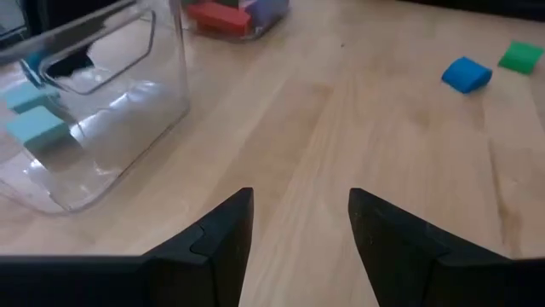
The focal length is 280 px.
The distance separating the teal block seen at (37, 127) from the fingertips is 21 cm.
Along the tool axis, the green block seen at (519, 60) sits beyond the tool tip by 21 cm.
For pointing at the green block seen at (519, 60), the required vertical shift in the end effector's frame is up.
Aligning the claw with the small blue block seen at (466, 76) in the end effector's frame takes 18 cm to the right and 4 cm up.
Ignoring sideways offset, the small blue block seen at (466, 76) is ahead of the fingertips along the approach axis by 18 cm.
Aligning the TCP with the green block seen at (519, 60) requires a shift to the right.
